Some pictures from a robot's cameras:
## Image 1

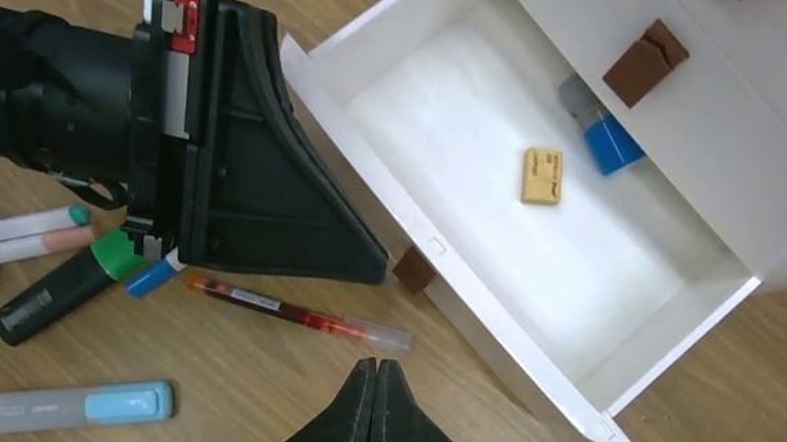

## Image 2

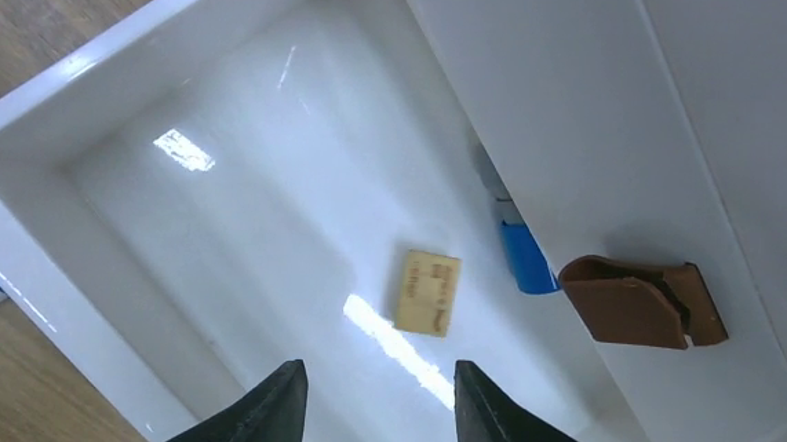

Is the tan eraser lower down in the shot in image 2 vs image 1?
yes
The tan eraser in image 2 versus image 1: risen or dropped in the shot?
dropped
